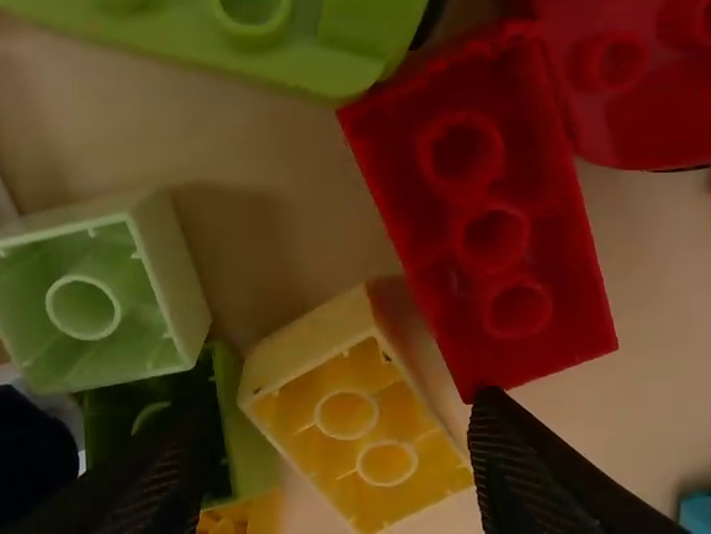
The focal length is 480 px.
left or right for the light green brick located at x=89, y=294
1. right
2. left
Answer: 2
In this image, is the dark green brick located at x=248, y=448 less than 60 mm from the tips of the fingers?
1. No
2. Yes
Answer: 2
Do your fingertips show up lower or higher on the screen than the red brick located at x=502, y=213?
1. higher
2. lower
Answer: 2
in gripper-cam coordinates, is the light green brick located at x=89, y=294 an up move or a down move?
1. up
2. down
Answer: 1
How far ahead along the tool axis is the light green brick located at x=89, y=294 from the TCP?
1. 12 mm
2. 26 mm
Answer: 1
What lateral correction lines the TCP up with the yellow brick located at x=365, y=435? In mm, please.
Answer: Right: 5 mm.
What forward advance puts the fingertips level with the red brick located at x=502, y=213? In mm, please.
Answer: 11 mm.
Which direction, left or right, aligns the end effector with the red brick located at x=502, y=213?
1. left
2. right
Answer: 2
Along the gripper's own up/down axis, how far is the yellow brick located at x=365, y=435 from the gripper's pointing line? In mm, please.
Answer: Down: 10 mm.
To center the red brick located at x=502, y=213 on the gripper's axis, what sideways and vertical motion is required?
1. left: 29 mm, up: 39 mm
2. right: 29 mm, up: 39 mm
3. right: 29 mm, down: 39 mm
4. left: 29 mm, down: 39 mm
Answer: 2
